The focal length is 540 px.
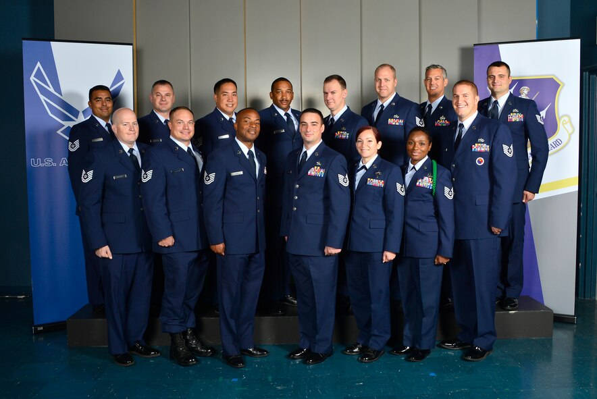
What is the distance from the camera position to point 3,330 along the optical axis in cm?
486

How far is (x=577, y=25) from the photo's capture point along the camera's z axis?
18.7 ft

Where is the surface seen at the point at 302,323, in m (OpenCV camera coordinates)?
(0.03, 0.92, 4.04)

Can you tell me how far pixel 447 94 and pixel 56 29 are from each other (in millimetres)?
3988

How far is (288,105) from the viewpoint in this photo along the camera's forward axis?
4.64 meters

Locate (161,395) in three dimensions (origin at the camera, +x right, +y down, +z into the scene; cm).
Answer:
(-88, 125, 347)

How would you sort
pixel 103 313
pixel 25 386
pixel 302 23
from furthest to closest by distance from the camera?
pixel 302 23 > pixel 103 313 > pixel 25 386

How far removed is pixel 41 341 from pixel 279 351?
6.72 feet

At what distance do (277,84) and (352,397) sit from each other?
2.58 m

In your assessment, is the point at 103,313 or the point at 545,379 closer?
the point at 545,379

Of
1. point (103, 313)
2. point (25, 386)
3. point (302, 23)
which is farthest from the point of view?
point (302, 23)

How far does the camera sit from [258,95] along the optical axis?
563 cm

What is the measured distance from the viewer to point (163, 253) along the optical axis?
3926 mm

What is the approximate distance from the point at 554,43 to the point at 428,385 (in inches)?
128

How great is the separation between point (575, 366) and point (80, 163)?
4.19 meters

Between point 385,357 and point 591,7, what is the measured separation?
4.20 meters

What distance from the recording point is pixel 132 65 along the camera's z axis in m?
5.05

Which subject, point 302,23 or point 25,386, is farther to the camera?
point 302,23

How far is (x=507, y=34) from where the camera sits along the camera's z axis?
546 cm

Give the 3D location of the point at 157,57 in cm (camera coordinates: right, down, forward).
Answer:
(-143, -145, 554)

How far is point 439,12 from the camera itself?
5539 mm

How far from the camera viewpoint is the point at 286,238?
3965mm

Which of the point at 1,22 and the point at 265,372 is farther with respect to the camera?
the point at 1,22
